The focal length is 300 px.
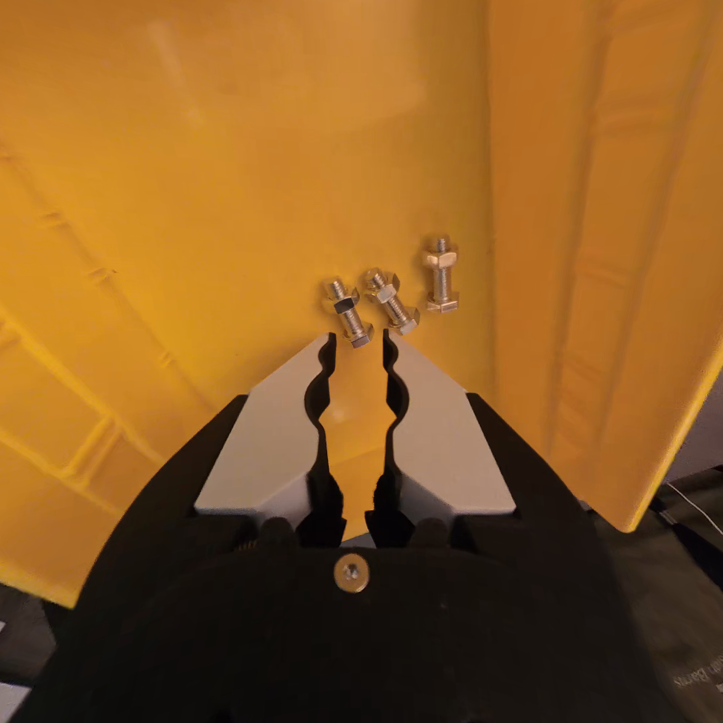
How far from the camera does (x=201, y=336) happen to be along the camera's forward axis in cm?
16.0

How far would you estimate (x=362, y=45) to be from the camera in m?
0.113

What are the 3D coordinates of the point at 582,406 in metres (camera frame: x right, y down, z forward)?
(0.108, 0.022, 0.149)

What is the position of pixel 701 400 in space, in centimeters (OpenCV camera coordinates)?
(11.4, 1.3, 10.2)

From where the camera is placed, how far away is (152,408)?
140 millimetres

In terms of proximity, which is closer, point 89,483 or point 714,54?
point 714,54

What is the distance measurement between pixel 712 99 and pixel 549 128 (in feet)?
0.155

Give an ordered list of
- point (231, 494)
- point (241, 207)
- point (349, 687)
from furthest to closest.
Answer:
point (241, 207), point (231, 494), point (349, 687)

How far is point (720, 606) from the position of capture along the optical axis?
293 millimetres

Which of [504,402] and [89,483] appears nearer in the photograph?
[89,483]

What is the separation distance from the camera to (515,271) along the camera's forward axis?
15.6cm

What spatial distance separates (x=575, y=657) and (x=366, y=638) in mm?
28

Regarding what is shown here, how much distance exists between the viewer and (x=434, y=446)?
0.253 ft

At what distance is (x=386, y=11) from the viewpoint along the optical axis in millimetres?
110

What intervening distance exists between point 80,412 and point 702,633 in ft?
1.670

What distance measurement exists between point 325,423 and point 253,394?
120 millimetres

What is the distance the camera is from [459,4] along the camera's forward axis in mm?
113
